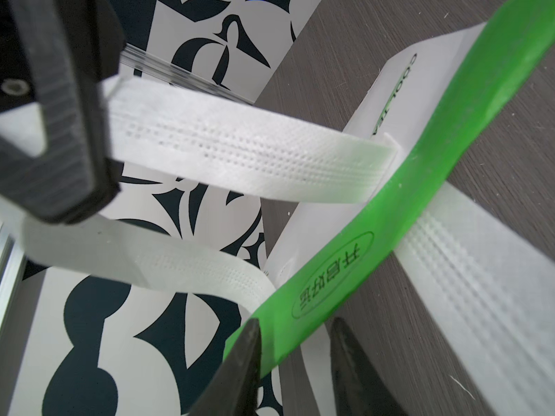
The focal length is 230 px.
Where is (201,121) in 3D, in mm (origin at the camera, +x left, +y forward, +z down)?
(22, 70, -24)

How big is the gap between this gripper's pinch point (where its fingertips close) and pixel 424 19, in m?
0.41

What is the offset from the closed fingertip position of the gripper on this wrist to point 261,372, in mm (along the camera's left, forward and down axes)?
(12, -3, 13)

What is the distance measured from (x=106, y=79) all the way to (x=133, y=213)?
0.45m

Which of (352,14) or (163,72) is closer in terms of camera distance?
(352,14)

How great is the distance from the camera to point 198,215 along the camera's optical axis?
55.0 cm

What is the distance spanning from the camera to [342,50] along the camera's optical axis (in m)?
0.43

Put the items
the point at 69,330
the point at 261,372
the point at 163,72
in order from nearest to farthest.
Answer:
1. the point at 261,372
2. the point at 69,330
3. the point at 163,72

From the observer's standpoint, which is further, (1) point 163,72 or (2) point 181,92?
(1) point 163,72

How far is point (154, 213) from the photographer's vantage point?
0.50 metres

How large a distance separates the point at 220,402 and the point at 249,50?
75.2 centimetres

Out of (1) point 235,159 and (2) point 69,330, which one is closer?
(1) point 235,159

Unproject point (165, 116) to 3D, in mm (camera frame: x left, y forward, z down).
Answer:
(33, 70, -26)

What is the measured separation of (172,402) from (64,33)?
47.2cm

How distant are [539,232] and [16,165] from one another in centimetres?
32.6

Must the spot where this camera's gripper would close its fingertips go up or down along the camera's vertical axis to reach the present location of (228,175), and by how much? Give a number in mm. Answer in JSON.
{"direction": "up", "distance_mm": 57}

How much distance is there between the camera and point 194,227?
533mm

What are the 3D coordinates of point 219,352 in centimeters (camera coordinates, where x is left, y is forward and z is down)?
(10.6, 44.9, 25.1)

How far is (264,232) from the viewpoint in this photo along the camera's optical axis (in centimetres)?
58.1

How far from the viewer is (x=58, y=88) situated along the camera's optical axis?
63 millimetres

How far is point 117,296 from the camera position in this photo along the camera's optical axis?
16.01 inches

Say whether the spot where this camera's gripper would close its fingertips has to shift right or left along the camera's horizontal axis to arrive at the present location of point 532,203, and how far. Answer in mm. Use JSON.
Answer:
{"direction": "right", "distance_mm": 227}

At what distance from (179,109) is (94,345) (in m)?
0.44

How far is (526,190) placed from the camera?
0.661 ft

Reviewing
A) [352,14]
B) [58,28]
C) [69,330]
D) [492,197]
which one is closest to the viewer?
[58,28]

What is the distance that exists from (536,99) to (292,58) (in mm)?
497

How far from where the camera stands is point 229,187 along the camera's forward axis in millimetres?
77
